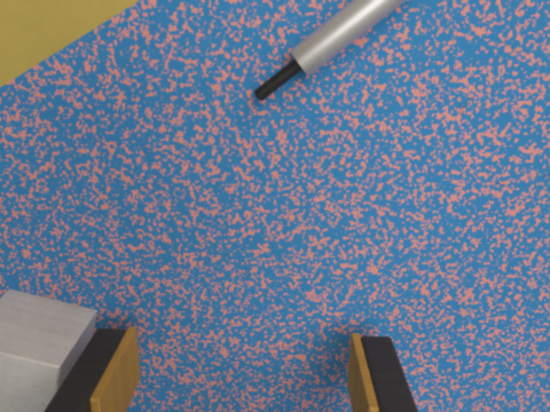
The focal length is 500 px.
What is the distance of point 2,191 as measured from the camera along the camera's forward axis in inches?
5.83

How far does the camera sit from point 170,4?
129 mm

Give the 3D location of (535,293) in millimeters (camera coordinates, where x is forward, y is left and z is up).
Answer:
(155, -81, -27)

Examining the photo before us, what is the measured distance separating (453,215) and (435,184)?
11mm

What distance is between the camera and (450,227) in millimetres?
148

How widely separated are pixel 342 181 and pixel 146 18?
6.9 cm

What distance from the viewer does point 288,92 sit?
13.6 cm

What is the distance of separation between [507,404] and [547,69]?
0.11 meters

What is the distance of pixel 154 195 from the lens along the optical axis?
0.483 ft

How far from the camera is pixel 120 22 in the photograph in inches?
5.13

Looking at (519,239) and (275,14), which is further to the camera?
(519,239)

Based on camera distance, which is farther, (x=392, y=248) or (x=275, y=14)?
(x=392, y=248)

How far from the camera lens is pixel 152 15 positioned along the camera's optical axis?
0.13 metres

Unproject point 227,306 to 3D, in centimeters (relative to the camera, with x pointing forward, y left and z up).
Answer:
(16.0, 1.5, -3.2)

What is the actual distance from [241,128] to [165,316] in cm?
6.8

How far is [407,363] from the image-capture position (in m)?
0.17

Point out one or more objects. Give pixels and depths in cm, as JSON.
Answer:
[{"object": "block", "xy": [18, 354], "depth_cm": 13.5}, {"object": "plug", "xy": [329, 40], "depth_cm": 12.3}]
